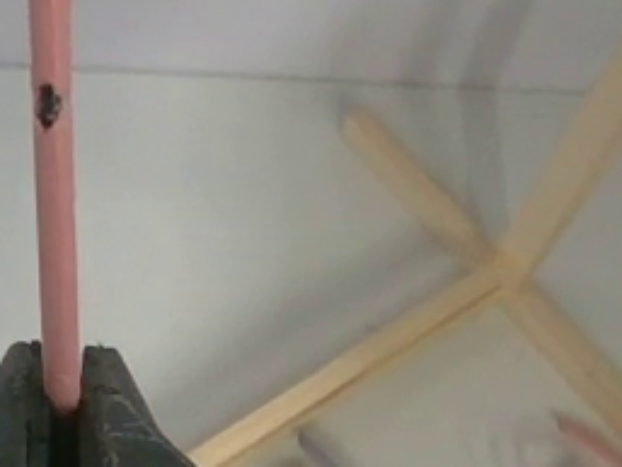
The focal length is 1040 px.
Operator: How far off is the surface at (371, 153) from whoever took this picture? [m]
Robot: 0.670 meters
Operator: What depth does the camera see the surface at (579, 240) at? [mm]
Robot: 666 millimeters
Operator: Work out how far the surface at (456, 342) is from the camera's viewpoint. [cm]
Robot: 61.9 centimeters
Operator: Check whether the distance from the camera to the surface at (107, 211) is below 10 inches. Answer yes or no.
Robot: no
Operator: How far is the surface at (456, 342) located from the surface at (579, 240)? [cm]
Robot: 10.6 centimeters
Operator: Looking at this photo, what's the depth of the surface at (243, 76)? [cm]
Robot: 69.2 centimeters
